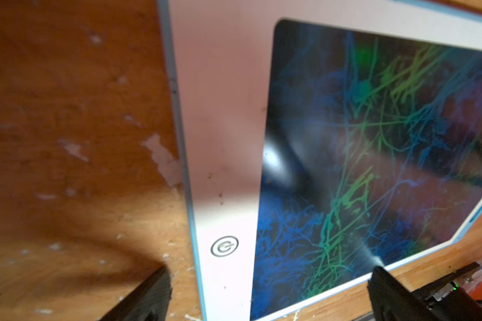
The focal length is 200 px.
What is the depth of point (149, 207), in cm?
7.6
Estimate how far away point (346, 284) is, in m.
0.175
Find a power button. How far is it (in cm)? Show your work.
Pixel: (224, 246)
Edge pixels: (210, 251), (238, 241)
Span in the image = √((238 − 210)² + (251 − 241)²) = 30 px
Actual span ≈ 1.3 cm
Depth = focal length × actual span ÷ span in the image = 200 × 1.3 ÷ 30 = 8.7 cm
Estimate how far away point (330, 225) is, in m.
0.119
